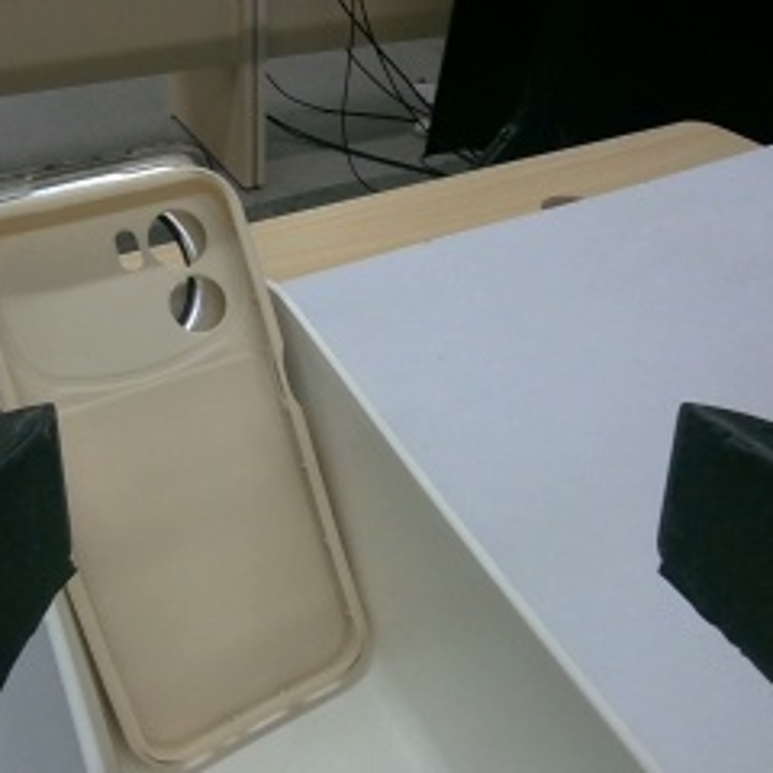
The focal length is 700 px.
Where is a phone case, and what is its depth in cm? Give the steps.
Pixel: (175, 484)
Opposite edges: (81, 176), (247, 735)
Size in pixels = sqrt((247 - 81)**2 + (735 - 176)**2) = 583 px
Actual size ~ 17.6 cm
Depth = focal length * actual size / size in pixels = 700 * 17.6 / 583 = 21.1 cm
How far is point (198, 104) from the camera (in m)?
1.944
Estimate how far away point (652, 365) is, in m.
0.365
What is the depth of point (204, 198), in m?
0.216
